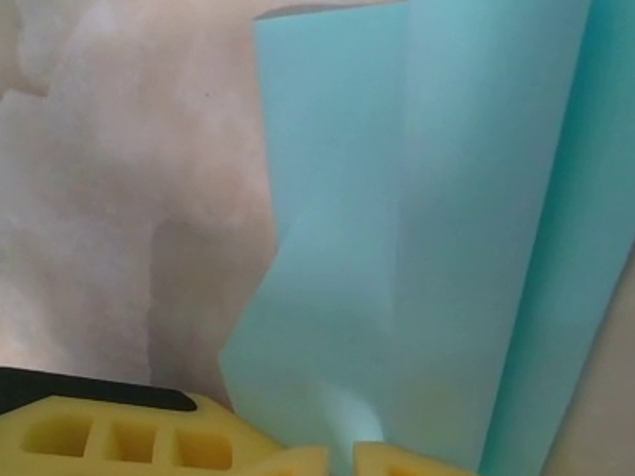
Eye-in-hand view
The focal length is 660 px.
In terms of distance to the camera, between point (221,328) and point (373,455) the larger belongs to point (221,328).
The camera sees point (219,349) at a depth of 5.0 inches.
In camera coordinates, point (493,366) has a depth of 3.4 inches.
